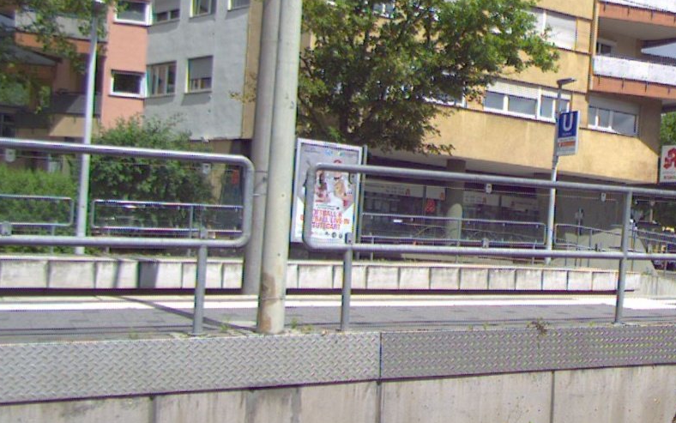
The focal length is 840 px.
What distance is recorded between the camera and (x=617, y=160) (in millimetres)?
32543

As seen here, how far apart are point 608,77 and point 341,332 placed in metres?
29.8

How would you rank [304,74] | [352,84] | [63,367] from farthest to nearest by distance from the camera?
[352,84], [304,74], [63,367]

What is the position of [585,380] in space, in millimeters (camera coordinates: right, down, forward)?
(1591, 1043, 5231)

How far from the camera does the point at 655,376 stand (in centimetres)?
547

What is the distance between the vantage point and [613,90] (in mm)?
32523

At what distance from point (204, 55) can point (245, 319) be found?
28946 millimetres

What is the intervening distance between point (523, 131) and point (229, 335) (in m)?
28.0

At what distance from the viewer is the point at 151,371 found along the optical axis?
4259 millimetres

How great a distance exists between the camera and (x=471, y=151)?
30.4 m

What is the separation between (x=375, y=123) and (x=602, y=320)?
20.7 m

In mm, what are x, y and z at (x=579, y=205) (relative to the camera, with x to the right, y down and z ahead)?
(8718, -229, 29693)

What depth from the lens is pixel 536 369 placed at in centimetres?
513

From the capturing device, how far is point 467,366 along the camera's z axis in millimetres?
4883

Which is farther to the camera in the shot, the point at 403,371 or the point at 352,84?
the point at 352,84

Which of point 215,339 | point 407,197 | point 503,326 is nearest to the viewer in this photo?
point 215,339

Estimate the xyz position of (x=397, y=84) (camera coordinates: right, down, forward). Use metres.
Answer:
(1.91, -3.77, 26.39)

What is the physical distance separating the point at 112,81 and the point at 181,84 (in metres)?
7.62

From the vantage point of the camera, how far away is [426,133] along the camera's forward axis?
29773 mm

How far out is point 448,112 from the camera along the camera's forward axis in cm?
3003

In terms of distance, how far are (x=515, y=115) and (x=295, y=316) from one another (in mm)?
26923

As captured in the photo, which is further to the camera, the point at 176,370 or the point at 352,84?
the point at 352,84
